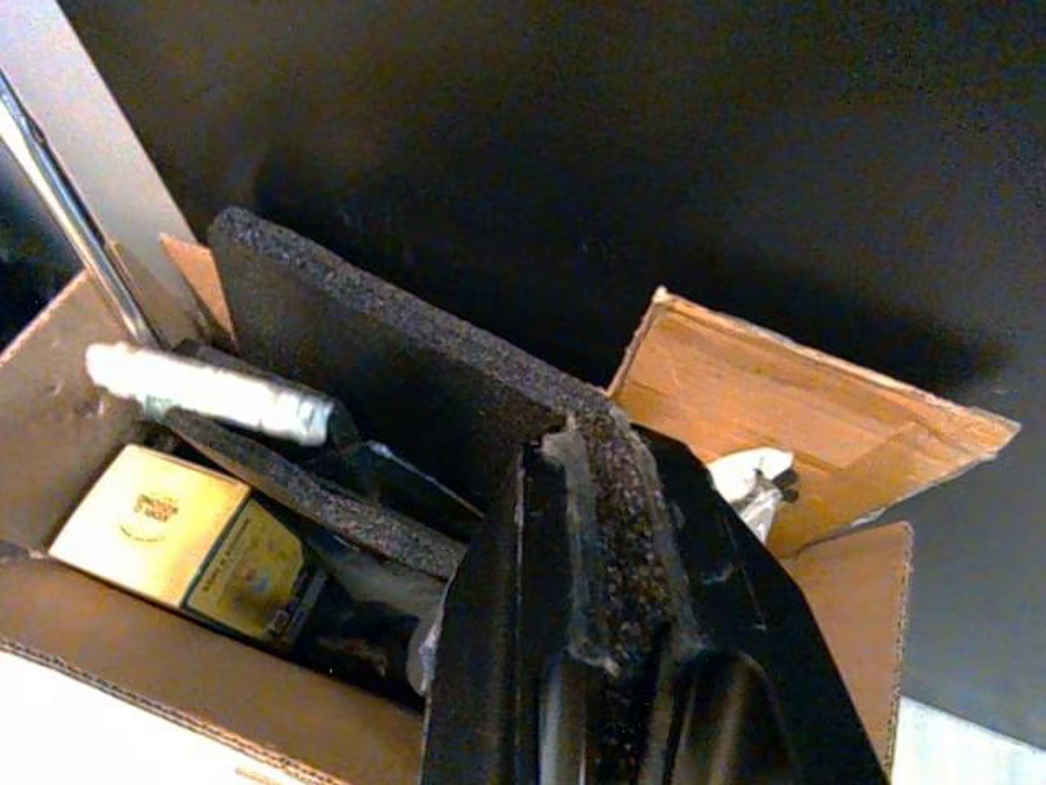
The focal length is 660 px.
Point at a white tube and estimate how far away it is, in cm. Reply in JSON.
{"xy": [205, 393], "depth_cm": 38.1}
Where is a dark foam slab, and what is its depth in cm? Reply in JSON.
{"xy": [394, 375], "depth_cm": 36.2}
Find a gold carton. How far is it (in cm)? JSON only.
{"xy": [182, 532], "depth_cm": 37.6}
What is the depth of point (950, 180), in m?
0.20
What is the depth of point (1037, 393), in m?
0.26
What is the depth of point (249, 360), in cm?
41.3
